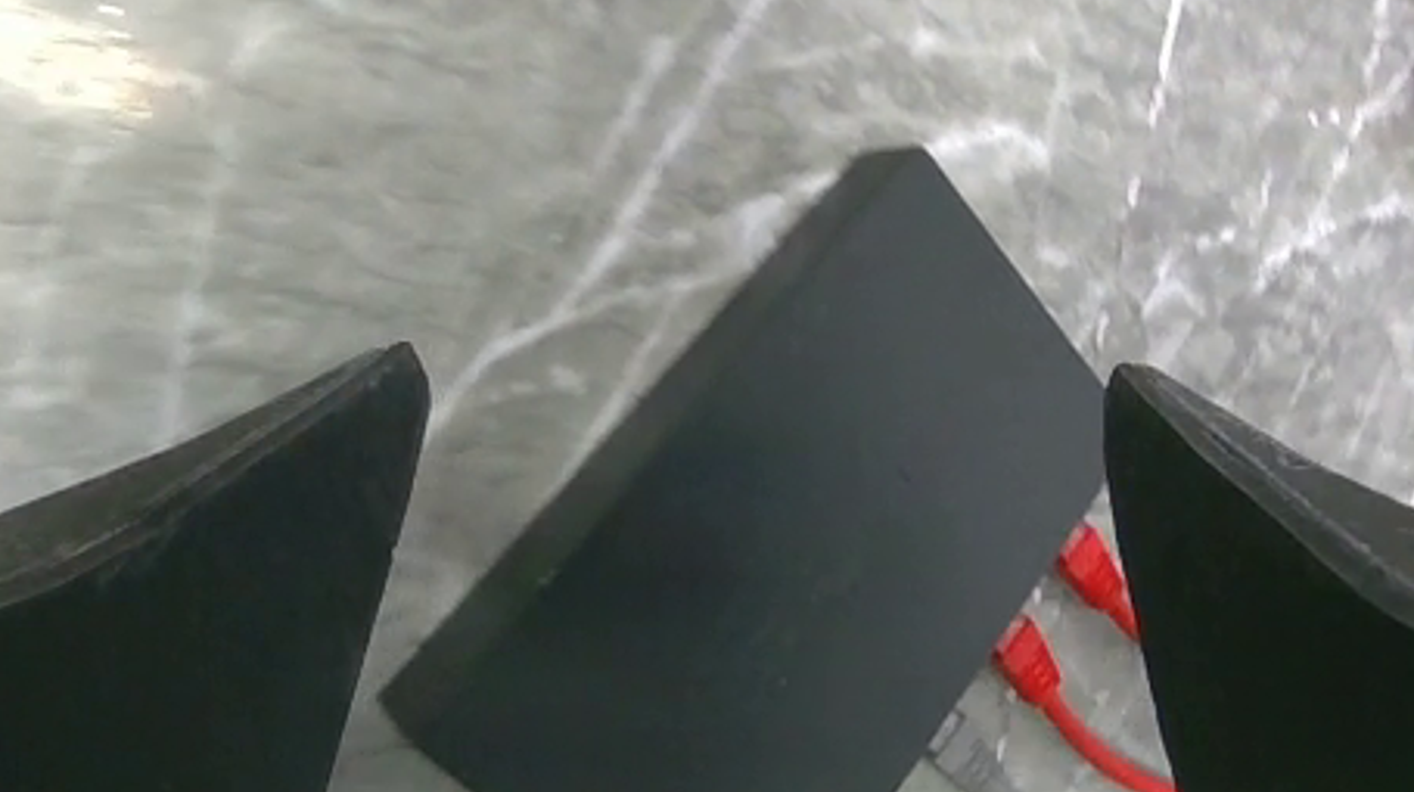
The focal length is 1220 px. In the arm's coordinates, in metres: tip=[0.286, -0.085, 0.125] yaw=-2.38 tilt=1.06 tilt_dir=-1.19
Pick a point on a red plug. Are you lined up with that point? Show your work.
Red plug: at (1092, 569)
Spot straight below the gripper: (467, 349)
Offset right in the picture: about 0.167 m
Offset up in the picture: about -0.058 m
Picture right, in the arm's axes = (cos(yaw), sin(yaw)) = (cos(-2.38), sin(-2.38)) = (-0.724, -0.690)
Picture up, in the arm's axes = (-sin(yaw), cos(yaw)) = (0.690, -0.724)
Move = offset right * picture right + offset up * picture up = 0.167 * (-0.724, -0.690) + (-0.058) * (0.690, -0.724) = (-0.161, -0.073) m
Target = tip + move = (0.286, -0.085) + (-0.161, -0.073) = (0.125, -0.158) m
Length of the move = sqrt((-0.161)^2 + (-0.073)^2) = 0.177 m
Lined up (within 0.02 m)? 0.177 >= 0.02, so no
